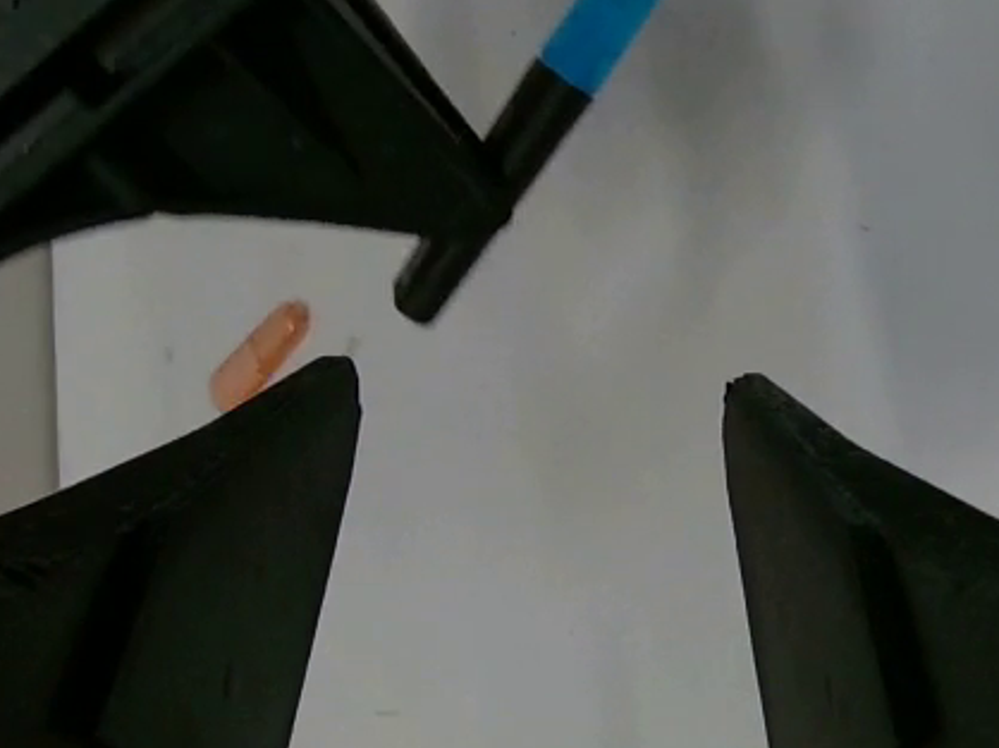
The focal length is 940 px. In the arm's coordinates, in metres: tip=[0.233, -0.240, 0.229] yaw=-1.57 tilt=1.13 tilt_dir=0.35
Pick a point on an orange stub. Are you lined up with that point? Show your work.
Orange stub: pixel (278, 335)
Spot straight below the gripper: (922, 402)
Error right in the picture ≈ -0.336 m
Error up in the picture ≈ 0.034 m
Picture right, in the arm's axes = (cos(yaw), sin(yaw)) = (cos(-1.57), sin(-1.57)) = (0.001, -1.000)
Picture up, in the arm's axes = (-sin(yaw), cos(yaw)) = (1.000, 0.001)
Move = error right × picture right + error up × picture up = -0.336 × (0.001, -1.000) + 0.034 × (1.000, 0.001) = (0.034, 0.336) m
Target = tip + move = (0.233, -0.240) + (0.034, 0.336) = (0.267, 0.096) m
Distance to move = √(0.034² + 0.336²) = 0.338 m
Lined up (within 0.02 m)? 0.338 ≥ 0.02, so no
